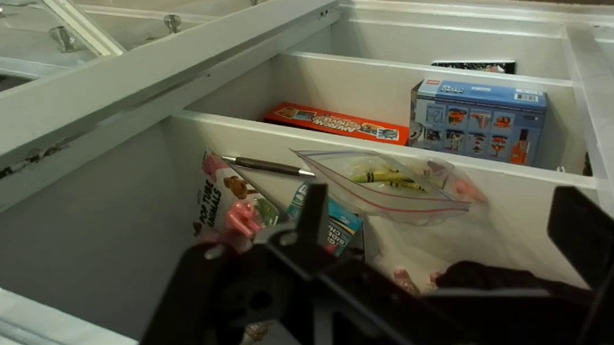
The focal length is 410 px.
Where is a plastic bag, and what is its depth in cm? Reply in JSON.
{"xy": [415, 191], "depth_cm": 44.2}
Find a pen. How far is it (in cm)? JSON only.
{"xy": [252, 163], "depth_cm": 52.6}
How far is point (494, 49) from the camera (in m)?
0.94
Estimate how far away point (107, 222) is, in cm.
50.2
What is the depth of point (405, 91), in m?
0.73
